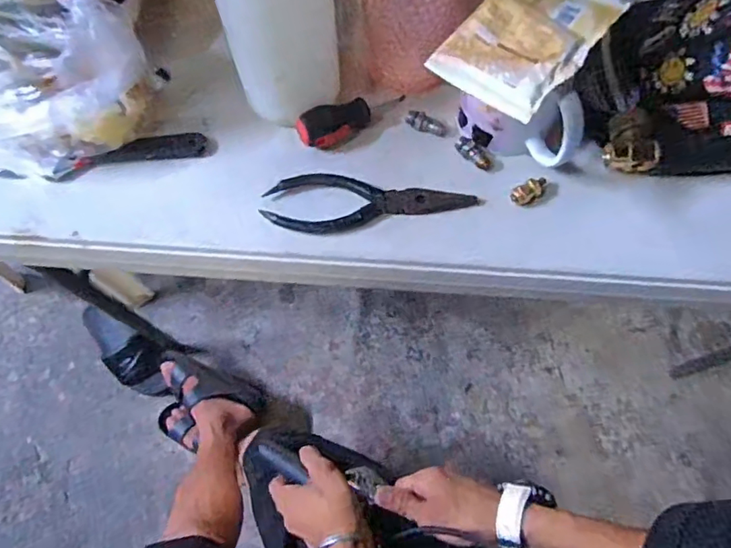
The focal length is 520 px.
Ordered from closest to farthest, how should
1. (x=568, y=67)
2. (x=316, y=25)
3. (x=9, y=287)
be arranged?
(x=568, y=67) → (x=316, y=25) → (x=9, y=287)

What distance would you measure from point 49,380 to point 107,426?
0.544 feet

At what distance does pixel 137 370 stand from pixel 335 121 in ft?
2.853

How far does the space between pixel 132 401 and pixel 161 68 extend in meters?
0.817

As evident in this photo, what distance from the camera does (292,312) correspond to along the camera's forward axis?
1142mm

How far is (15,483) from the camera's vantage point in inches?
41.23

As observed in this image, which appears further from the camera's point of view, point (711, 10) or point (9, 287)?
point (9, 287)

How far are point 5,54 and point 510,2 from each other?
1.334ft

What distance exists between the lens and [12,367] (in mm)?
1100

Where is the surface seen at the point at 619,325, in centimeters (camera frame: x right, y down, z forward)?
(53.2, 10.8, 110.8)

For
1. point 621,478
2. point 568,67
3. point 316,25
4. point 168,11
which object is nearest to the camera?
point 568,67

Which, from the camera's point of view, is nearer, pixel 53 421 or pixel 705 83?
pixel 705 83

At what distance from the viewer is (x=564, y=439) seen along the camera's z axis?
1.045 meters

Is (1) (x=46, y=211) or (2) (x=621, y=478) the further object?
(2) (x=621, y=478)

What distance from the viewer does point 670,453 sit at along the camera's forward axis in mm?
1034

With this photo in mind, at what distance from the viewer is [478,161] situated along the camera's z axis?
1.422 ft

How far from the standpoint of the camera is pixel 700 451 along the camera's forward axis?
104.3 cm

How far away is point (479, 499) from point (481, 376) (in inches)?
24.46

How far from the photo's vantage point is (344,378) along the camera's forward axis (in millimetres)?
1092

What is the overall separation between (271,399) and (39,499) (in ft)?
1.641

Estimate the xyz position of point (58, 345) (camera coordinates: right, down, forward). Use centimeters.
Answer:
(-65.9, 15.3, 111.5)

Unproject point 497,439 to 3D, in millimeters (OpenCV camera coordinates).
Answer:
(264, 332, 1053)

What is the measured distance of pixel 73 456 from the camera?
1.061 meters
